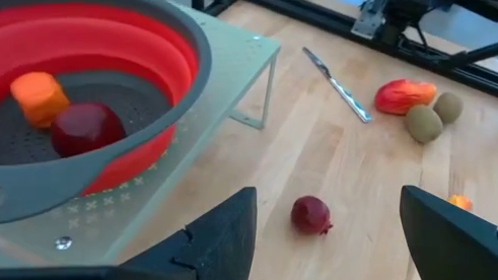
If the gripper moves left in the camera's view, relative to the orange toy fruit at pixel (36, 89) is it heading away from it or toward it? toward it
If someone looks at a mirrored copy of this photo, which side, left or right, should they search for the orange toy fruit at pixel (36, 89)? right
